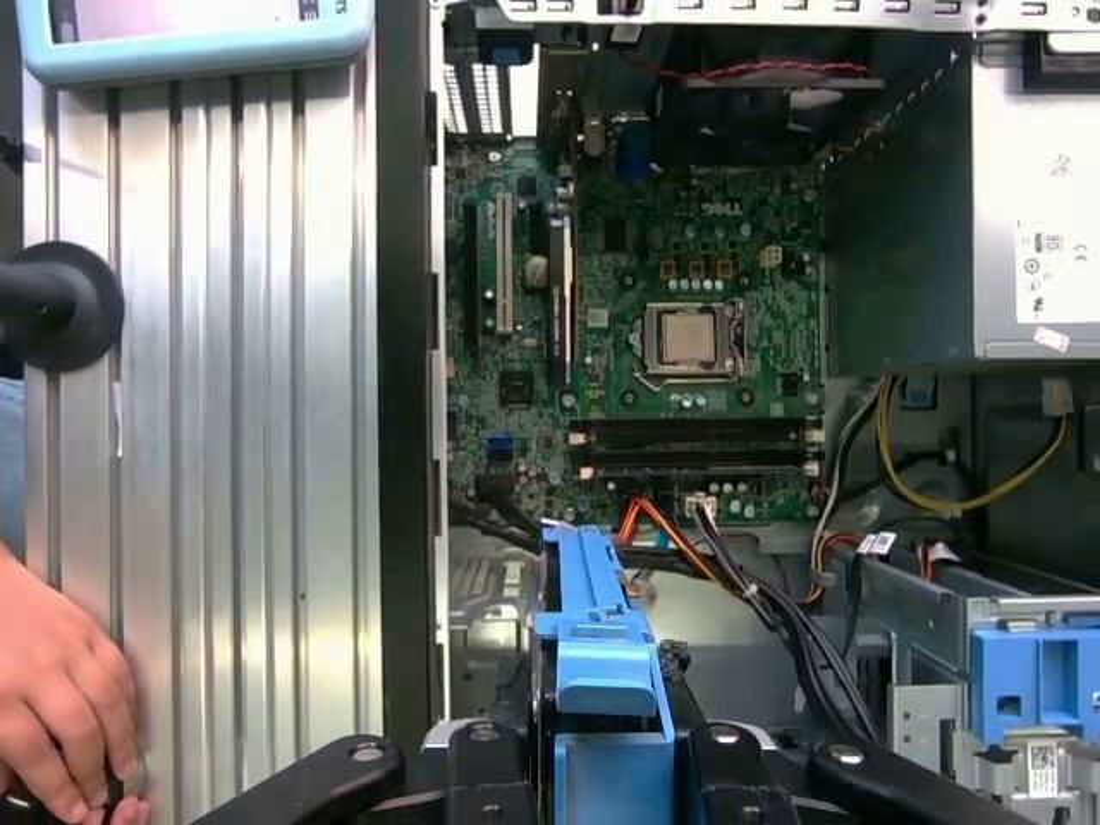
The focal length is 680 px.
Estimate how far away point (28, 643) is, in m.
0.395
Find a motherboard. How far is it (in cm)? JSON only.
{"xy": [636, 313], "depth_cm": 43.1}
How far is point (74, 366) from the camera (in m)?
0.434
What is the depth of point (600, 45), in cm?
30.8
